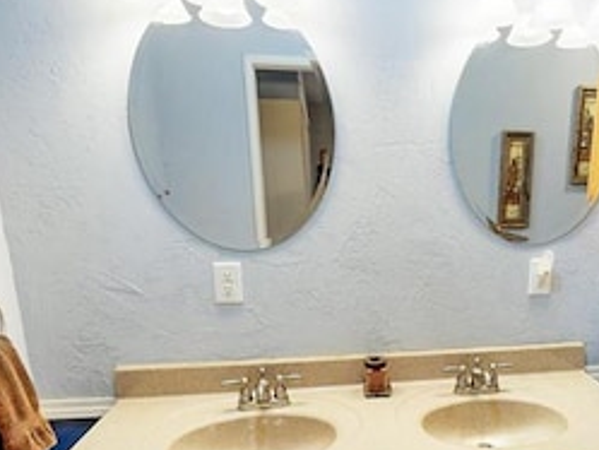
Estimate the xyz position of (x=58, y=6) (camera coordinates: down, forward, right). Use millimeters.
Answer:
(-518, 1530, -548)

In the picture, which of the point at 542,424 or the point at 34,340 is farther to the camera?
the point at 34,340

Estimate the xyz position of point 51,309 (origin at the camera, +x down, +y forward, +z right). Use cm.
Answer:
(26, 159, -65)

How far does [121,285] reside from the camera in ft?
5.16

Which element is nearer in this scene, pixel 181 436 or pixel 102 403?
pixel 181 436

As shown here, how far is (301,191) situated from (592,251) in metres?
0.94

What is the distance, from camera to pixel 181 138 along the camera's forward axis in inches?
60.4

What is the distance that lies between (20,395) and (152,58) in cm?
90

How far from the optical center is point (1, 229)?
1.57 meters

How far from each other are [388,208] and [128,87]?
748mm

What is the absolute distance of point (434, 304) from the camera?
1.51 m

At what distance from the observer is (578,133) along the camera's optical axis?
146 centimetres

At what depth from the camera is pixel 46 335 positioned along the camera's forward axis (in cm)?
160

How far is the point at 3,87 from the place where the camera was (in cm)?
155

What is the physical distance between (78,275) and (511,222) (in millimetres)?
1259

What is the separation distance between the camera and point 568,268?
1.48 metres

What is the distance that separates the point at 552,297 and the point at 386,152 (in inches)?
27.7

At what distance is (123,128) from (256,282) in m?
0.53

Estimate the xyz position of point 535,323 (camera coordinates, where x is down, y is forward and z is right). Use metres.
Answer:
(0.32, 1.50, 0.78)

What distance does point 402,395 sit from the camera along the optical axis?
4.65ft
